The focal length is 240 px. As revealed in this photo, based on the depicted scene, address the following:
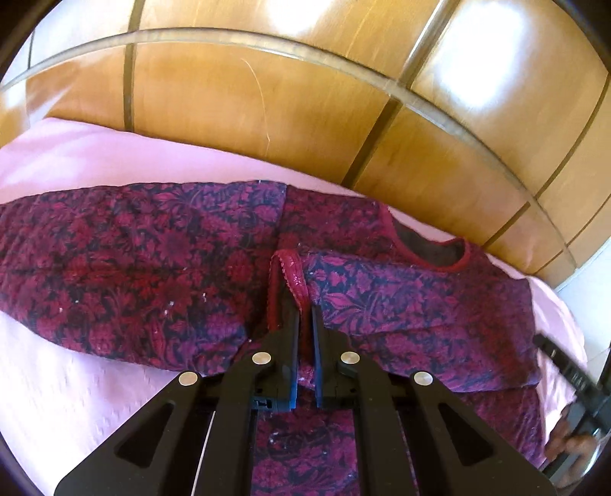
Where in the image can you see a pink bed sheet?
(76, 381)

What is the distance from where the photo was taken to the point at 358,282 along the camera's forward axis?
155mm

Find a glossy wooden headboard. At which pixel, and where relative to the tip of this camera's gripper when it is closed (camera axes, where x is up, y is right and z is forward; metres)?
[267, 95], offset (0.225, -0.048, 0.106)

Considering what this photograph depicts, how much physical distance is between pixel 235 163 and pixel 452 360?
1.006 ft

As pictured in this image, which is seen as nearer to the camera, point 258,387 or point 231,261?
point 258,387

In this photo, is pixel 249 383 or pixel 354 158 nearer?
pixel 249 383

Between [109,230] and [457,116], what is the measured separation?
398mm

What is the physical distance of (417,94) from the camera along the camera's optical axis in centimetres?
21.9

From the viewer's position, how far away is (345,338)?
8.9 centimetres

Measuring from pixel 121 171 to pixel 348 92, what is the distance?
0.918 feet

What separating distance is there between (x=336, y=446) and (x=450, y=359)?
0.11 meters

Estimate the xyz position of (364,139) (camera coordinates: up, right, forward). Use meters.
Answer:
(0.149, 0.075, 0.277)

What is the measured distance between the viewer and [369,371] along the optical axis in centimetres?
6.8

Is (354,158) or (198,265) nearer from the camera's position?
(198,265)

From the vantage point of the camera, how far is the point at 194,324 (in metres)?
0.12

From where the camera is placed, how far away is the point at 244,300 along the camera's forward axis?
0.457 ft

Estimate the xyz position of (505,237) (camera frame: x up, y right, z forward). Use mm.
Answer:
(34, 437, 382)

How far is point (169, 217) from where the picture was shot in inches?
6.25

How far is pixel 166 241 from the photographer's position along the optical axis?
146 mm
